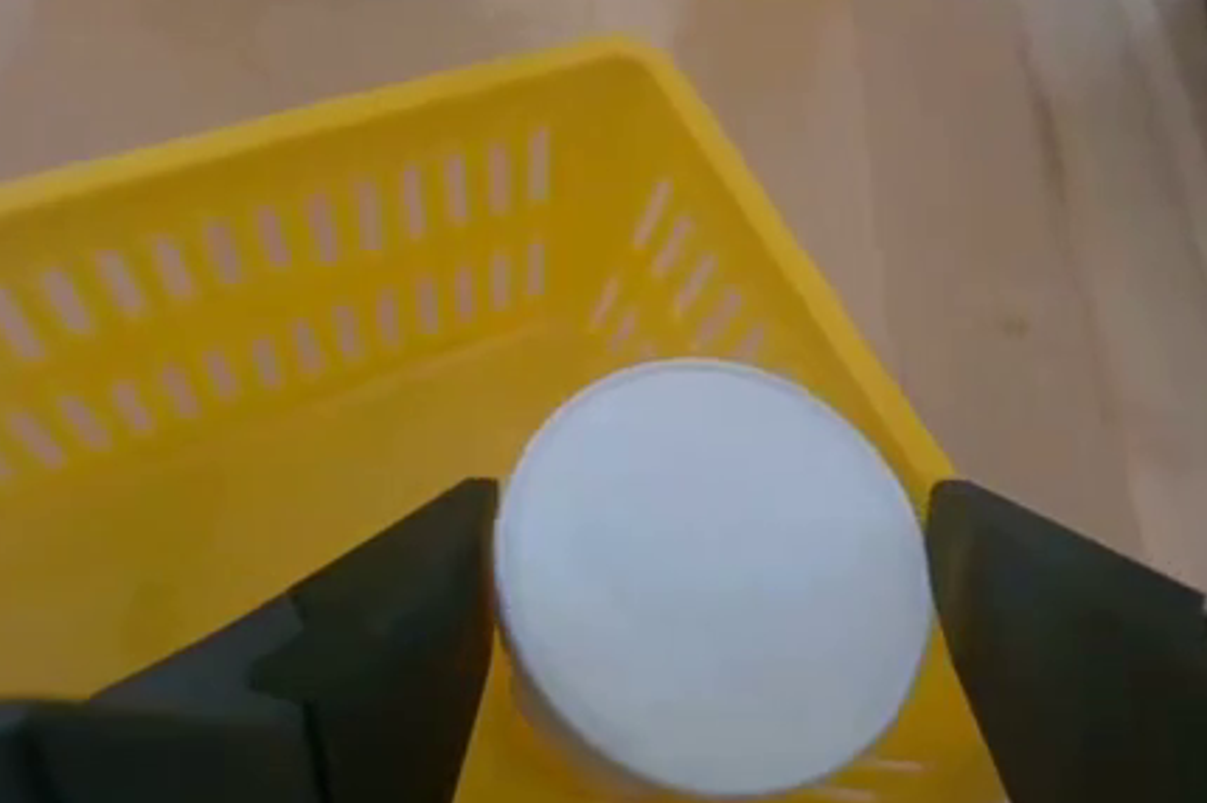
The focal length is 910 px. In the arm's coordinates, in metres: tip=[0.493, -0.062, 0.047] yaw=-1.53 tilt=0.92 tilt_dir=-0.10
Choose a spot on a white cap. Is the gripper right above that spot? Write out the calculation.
White cap: pixel (719, 610)
Going straight down, the gripper lands at: (712, 548)
Error right in the picture ≈ -0.004 m
Error up in the picture ≈ -0.013 m
Picture right, in the arm's axes = (cos(yaw), sin(yaw)) = (cos(-1.53), sin(-1.53)) = (0.041, -0.999)
Picture up, in the arm's axes = (-sin(yaw), cos(yaw)) = (0.999, 0.041)
Move = error right × picture right + error up × picture up = -0.004 × (0.041, -0.999) + (-0.013) × (0.999, 0.041) = (-0.013, 0.003) m
New position = tip + move = (0.493, -0.062) + (-0.013, 0.003) = (0.480, -0.059) m
Length of the move = √((-0.013)² + 0.003²) = 0.013 m
Lined up (within 0.02 m)? 0.013 < 0.02, so yes
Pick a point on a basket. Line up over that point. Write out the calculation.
Basket: pixel (127, 372)
Going straight down, the gripper lands at: (712, 548)
Error right in the picture ≈ -0.081 m
Error up in the picture ≈ 0.031 m
Picture right, in the arm's axes = (cos(yaw), sin(yaw)) = (cos(-1.53), sin(-1.53)) = (0.041, -0.999)
Picture up, in the arm's axes = (-sin(yaw), cos(yaw)) = (0.999, 0.041)
Move = error right × picture right + error up × picture up = -0.081 × (0.041, -0.999) + 0.031 × (0.999, 0.041) = (0.028, 0.082) m
New position = tip + move = (0.493, -0.062) + (0.028, 0.082) = (0.521, 0.020) m
Length of the move = √(0.028² + 0.082²) = 0.087 m
Lined up before moving (within 0.02 m)? 0.087 ≥ 0.02, so no
